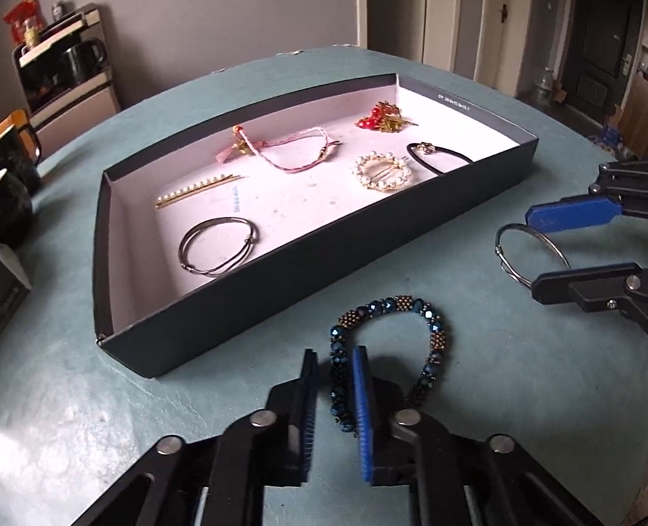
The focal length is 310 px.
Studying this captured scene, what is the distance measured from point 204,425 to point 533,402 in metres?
0.15

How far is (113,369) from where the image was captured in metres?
0.13

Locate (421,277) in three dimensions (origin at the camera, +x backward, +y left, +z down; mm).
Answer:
(-154, -50, 7)

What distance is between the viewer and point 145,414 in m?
0.11

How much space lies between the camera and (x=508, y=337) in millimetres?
127

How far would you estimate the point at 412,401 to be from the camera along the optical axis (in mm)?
111

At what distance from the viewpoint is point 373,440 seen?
7.0 centimetres

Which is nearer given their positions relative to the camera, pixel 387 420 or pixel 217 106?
pixel 387 420

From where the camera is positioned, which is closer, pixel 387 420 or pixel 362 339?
pixel 387 420

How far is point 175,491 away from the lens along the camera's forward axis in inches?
1.97

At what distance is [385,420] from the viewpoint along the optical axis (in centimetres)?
7.6

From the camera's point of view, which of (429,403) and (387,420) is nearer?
(387,420)

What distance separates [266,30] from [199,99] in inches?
46.32

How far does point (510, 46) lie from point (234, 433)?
3641 millimetres

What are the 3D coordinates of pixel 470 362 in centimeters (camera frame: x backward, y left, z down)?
(-12.1, -6.5, 4.4)

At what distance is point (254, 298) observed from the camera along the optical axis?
0.13 m

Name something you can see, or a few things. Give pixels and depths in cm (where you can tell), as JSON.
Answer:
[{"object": "dark bangle", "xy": [219, 245]}, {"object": "thin silver wire bangle", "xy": [507, 240]}, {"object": "pink cord bracelet", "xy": [296, 150]}, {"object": "dark box", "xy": [286, 272], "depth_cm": 12.9}, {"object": "pearl ring clip", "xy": [382, 171]}, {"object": "blue beaded bracelet", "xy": [430, 323]}]

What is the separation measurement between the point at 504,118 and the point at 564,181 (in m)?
0.09
